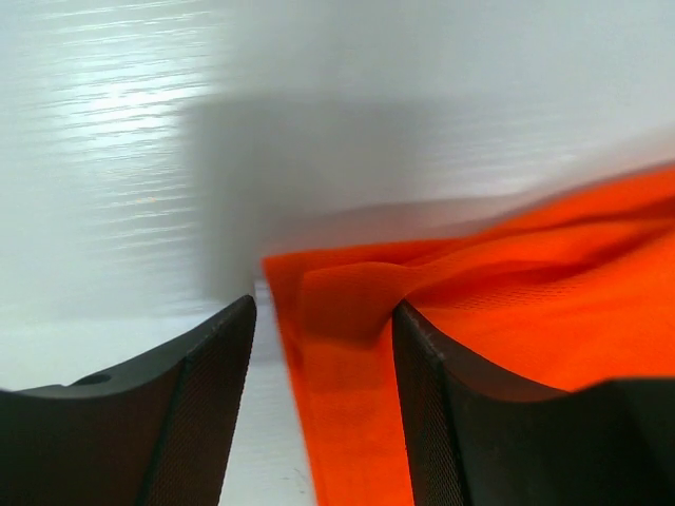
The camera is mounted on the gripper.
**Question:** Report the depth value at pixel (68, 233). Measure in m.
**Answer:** roughly 0.135 m

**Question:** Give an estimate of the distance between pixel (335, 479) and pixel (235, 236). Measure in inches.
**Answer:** roughly 5.0 in

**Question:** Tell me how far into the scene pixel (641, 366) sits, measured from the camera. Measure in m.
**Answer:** roughly 0.170 m

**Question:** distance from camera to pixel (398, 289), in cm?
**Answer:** roughly 14.3 cm

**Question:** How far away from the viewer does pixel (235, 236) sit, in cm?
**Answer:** roughly 14.3 cm

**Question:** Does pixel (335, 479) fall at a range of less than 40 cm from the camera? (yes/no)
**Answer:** yes

